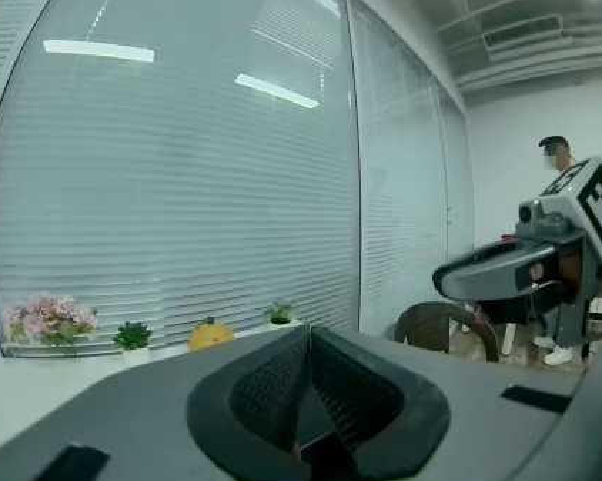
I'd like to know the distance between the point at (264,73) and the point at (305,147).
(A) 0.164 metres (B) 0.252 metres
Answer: B
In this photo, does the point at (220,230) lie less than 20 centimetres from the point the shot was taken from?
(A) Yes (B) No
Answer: B
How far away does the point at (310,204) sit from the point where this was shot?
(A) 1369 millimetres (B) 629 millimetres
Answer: B
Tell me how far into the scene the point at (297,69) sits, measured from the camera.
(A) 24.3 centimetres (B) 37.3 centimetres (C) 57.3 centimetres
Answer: C
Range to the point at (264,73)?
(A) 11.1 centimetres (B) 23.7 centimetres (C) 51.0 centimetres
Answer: C
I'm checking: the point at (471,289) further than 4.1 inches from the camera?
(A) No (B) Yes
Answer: B
